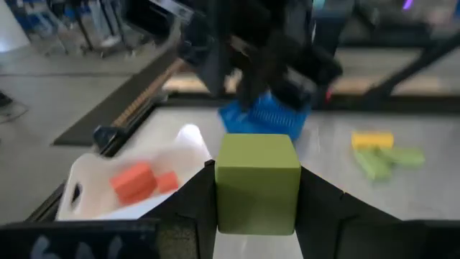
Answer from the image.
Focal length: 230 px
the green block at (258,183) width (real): 3.0 cm
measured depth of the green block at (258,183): 8.5 cm
